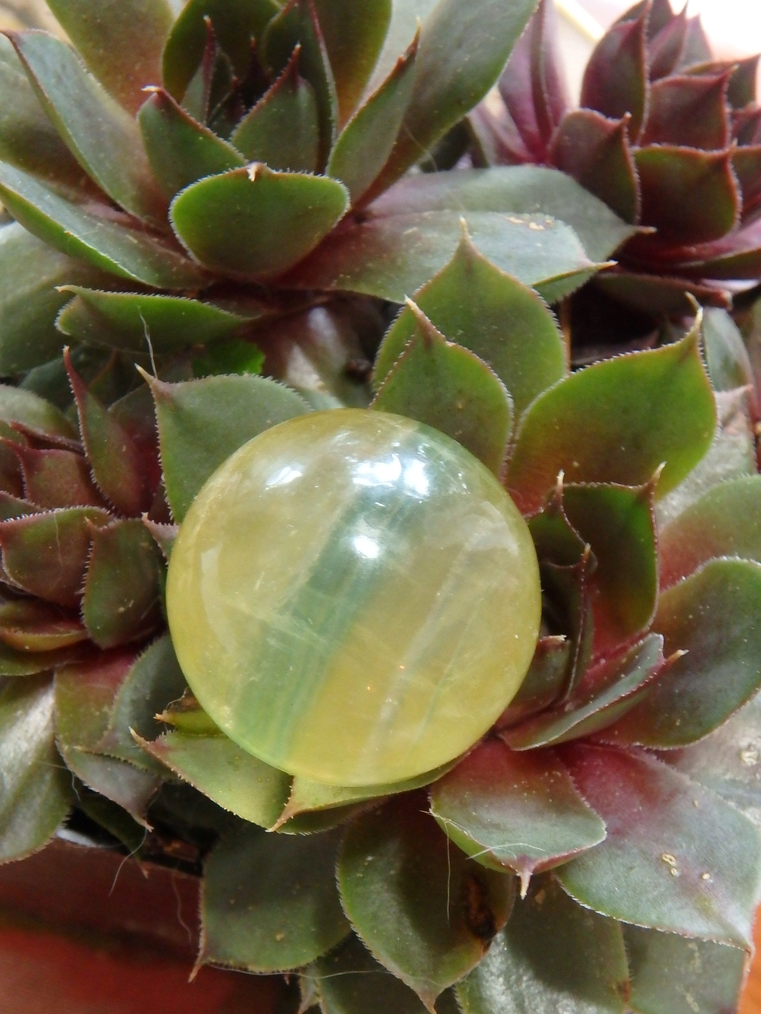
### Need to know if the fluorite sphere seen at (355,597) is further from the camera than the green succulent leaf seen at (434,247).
Nope

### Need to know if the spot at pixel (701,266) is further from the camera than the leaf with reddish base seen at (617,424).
Yep

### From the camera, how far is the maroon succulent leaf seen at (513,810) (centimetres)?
Maybe 9.7 cm.

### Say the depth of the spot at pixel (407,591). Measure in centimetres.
Its depth is about 8.5 cm.

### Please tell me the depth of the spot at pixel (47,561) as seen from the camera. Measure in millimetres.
The spot at pixel (47,561) sits about 110 mm away.

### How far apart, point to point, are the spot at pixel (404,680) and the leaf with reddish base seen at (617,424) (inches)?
~1.3 in

